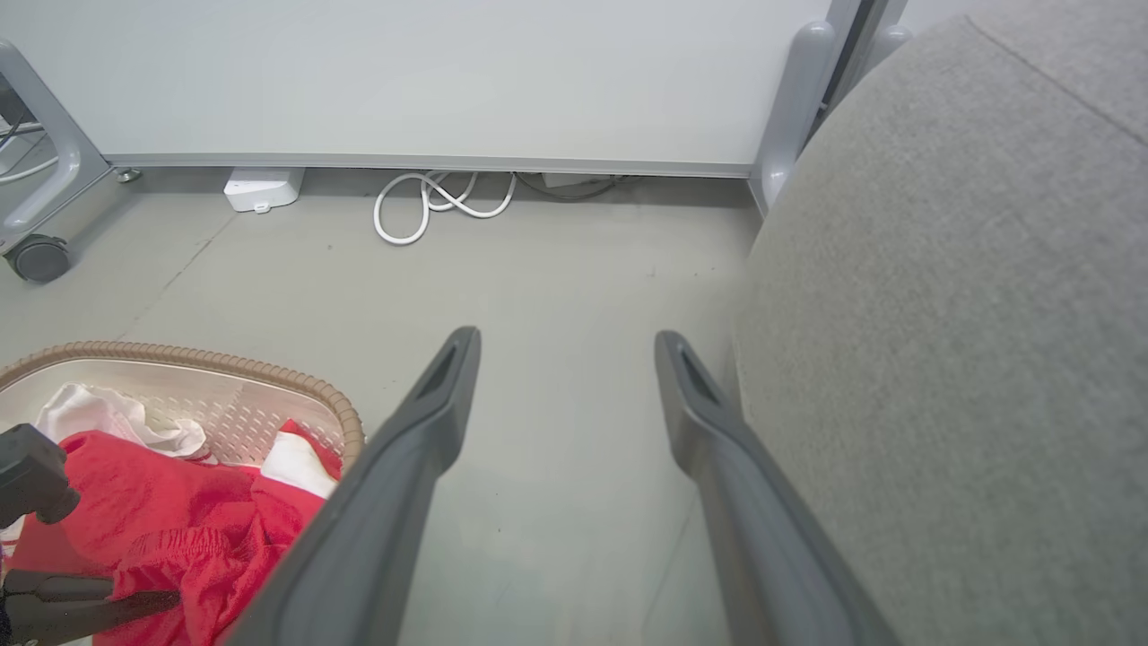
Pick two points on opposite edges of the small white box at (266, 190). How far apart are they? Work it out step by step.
True size: about 10.5 cm
Edges: (223, 190), (300, 190)
Size in pixels = 300 - 223 = 77 px
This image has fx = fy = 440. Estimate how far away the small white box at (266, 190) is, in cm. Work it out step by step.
Distance = focal length * true size / size in pixels = 440 * 10.5 / 77 = 60.0 cm
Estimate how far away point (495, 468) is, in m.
0.394
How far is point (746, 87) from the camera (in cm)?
48.9
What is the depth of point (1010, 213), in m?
0.123
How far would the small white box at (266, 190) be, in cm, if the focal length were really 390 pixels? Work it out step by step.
Distance = focal length * true size / size in pixels = 390 * 10.5 / 77 = 53.2 cm
